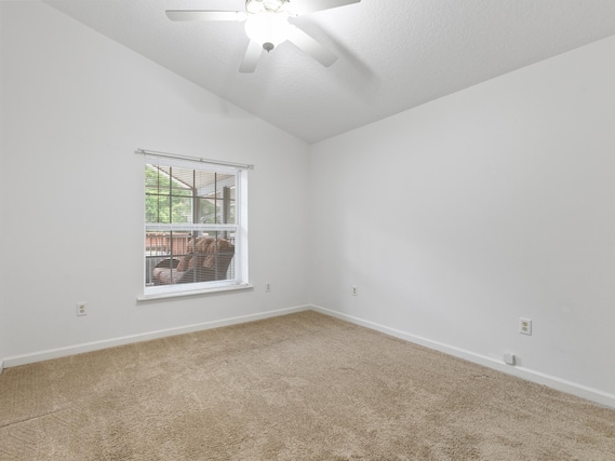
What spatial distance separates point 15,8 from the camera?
2552mm

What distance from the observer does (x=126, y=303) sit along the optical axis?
3.04 m

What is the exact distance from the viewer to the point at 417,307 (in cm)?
307

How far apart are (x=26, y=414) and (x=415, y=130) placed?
357 cm

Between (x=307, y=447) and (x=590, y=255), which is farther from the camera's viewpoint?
(x=590, y=255)

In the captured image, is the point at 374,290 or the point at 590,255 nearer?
the point at 590,255

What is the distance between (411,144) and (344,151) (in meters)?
0.93

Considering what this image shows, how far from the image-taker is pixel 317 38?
8.04 ft

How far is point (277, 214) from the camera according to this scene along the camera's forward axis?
4067mm

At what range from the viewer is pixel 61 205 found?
272cm

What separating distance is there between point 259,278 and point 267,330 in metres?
0.70

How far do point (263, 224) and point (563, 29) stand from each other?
3.11 m

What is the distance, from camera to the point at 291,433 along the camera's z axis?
67.7 inches

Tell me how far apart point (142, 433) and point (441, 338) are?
7.85 feet

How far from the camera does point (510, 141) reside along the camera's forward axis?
2.42 meters

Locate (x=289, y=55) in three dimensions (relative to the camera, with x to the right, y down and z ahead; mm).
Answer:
(-158, -1506, 2760)

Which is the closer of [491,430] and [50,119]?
[491,430]

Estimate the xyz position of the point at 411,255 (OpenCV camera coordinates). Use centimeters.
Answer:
(100, 24, 311)

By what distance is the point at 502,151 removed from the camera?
247 centimetres

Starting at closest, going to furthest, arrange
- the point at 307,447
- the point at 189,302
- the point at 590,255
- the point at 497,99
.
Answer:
the point at 307,447 < the point at 590,255 < the point at 497,99 < the point at 189,302

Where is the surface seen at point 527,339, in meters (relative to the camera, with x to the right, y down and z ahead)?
(1.60, 0.79, 2.34)

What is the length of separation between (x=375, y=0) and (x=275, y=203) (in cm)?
244

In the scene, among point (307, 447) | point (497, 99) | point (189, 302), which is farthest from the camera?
point (189, 302)
